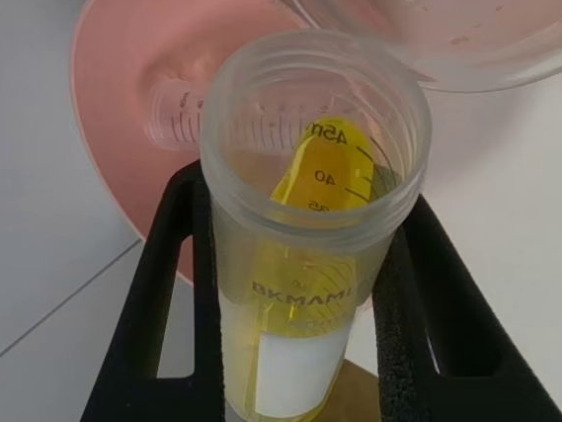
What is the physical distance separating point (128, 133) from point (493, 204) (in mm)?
160

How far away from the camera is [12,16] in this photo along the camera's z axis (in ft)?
0.952

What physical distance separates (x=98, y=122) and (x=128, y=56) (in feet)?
0.102

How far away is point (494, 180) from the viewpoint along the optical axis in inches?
10.46

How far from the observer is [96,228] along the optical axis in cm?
41.0

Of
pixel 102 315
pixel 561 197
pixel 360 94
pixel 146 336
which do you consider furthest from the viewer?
pixel 102 315

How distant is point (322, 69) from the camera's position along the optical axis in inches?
4.34

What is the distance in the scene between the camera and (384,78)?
0.106 m

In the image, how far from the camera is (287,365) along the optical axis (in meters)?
0.127

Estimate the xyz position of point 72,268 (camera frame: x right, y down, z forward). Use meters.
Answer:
(-0.136, 0.037, 0.407)

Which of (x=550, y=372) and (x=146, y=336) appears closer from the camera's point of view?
(x=146, y=336)

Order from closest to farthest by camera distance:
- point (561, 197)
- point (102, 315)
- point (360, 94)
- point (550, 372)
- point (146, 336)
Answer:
point (146, 336), point (360, 94), point (561, 197), point (550, 372), point (102, 315)

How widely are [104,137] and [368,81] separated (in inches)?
7.51

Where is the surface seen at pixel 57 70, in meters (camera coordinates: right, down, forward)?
(-0.119, -0.074, 0.329)

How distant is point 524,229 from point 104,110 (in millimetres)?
184

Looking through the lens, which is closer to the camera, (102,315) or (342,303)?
(342,303)

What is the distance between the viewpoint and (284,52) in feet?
0.357

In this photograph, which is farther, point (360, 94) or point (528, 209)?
point (528, 209)

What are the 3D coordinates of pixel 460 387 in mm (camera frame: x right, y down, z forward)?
(21, 21, 78)

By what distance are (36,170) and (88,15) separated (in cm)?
14.4

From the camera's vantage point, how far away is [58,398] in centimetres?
45.2

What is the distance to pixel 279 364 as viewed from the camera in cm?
12.6

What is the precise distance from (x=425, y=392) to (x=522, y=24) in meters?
0.179
